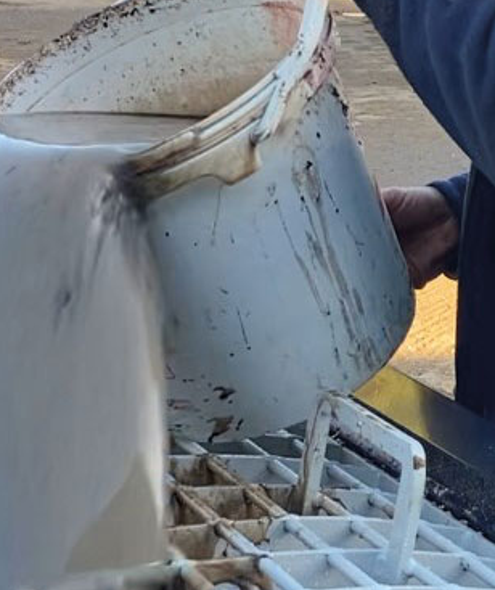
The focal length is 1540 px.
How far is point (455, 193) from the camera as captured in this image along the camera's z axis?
72.2 inches

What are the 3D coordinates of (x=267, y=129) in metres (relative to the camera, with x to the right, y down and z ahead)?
(0.02, -0.14, 1.31)

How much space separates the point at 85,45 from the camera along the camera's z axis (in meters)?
1.64

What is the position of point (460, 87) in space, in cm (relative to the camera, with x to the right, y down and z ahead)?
(19, -18, 132)

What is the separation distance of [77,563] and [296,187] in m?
0.38

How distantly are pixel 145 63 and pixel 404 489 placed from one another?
0.59 meters

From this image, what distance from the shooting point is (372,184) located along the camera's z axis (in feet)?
5.00

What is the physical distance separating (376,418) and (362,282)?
0.15 m

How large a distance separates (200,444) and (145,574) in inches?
11.5

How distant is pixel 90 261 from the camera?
4.26 ft

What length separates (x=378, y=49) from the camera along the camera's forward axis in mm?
8519

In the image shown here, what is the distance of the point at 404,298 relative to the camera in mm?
1560

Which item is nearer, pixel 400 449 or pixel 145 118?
pixel 400 449

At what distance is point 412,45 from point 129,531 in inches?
19.3

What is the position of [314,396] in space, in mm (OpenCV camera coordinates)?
(62, 93, 1435)

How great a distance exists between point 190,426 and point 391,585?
25 centimetres

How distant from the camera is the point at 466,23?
4.30 feet

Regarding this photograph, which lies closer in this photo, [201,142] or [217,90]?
[201,142]

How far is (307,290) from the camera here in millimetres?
1415

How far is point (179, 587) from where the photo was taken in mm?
1280

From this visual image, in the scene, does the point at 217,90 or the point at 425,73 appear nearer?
the point at 425,73
